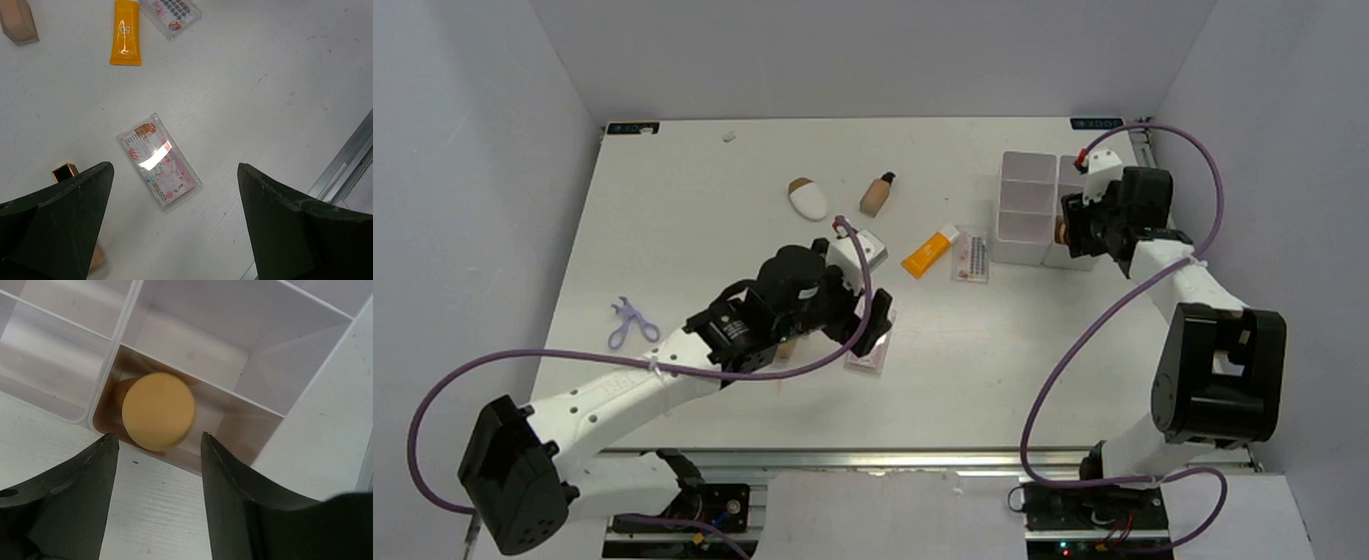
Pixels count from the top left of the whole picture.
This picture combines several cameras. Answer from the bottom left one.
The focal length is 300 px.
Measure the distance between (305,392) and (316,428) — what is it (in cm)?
12.3

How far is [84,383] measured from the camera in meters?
0.221

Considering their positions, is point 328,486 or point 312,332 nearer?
point 312,332

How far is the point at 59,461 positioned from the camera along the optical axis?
226 mm

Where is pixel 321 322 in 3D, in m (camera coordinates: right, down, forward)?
(0.066, -0.048, 0.145)

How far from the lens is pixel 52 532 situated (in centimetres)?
6.9

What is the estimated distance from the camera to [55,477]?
88mm

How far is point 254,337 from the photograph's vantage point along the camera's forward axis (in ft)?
0.669

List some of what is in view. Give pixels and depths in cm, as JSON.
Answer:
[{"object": "tan sponge", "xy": [157, 411], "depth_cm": 14.9}, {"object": "white box", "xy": [141, 297], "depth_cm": 13.9}]

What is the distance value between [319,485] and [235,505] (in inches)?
8.67

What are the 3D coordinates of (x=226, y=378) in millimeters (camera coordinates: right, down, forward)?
(32, -33, 240)

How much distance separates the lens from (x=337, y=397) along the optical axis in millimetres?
260

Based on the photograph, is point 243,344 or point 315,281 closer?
point 315,281

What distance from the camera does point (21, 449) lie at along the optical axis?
221 millimetres

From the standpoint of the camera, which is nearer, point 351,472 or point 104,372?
point 104,372

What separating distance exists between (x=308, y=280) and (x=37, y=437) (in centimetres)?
21.9

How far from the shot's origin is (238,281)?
138mm

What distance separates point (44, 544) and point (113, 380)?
11.7cm
